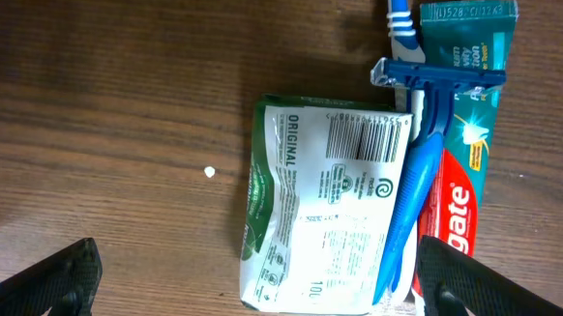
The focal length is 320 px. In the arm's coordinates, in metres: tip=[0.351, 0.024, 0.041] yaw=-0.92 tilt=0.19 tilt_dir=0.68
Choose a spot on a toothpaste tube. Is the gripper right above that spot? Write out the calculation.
Toothpaste tube: pixel (467, 26)
Where the gripper would land: (251, 205)
Error right in the picture ≈ 0.082 m
Error up in the picture ≈ 0.071 m
Picture right, in the arm's axes = (cos(yaw), sin(yaw)) = (cos(-0.92), sin(-0.92)) = (0.606, -0.796)
Picture up, in the arm's axes = (-sin(yaw), cos(yaw)) = (0.796, 0.606)
Move = error right × picture right + error up × picture up = 0.082 × (0.606, -0.796) + 0.071 × (0.796, 0.606) = (0.106, -0.022) m
Goal = tip + move = (0.351, 0.024) + (0.106, -0.022) = (0.457, 0.002) m
Distance to move = √(0.106² + (-0.022)²) = 0.108 m
Lined up (within 0.02 m)? 0.108 ≥ 0.02, so no
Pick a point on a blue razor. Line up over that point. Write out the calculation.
Blue razor: pixel (441, 80)
Where the gripper would land: (251, 205)
Error right in the picture ≈ 0.065 m
Error up in the picture ≈ 0.051 m
Picture right, in the arm's axes = (cos(yaw), sin(yaw)) = (cos(-0.92), sin(-0.92)) = (0.606, -0.796)
Picture up, in the arm's axes = (-sin(yaw), cos(yaw)) = (0.796, 0.606)
Move = error right × picture right + error up × picture up = 0.065 × (0.606, -0.796) + 0.051 × (0.796, 0.606) = (0.080, -0.021) m
Goal = tip + move = (0.351, 0.024) + (0.080, -0.021) = (0.431, 0.003) m
Distance to move = √(0.080² + (-0.021)²) = 0.083 m
Lined up to begin with (within 0.02 m)? 0.083 ≥ 0.02, so no
